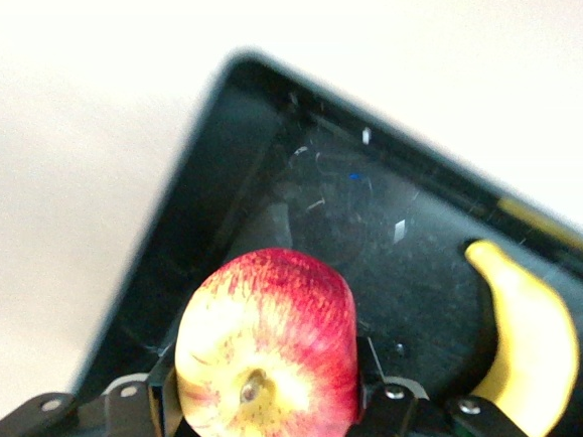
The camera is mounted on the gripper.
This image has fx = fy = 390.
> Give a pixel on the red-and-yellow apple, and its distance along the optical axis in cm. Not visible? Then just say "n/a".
(265, 351), 12.2 centimeters
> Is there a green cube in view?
no
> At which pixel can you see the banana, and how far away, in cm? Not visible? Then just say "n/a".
(525, 351), 20.3 centimeters
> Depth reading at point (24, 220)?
It's roughly 31.3 centimeters from the lens.
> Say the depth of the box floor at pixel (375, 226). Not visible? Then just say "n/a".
Roughly 25.3 centimeters.
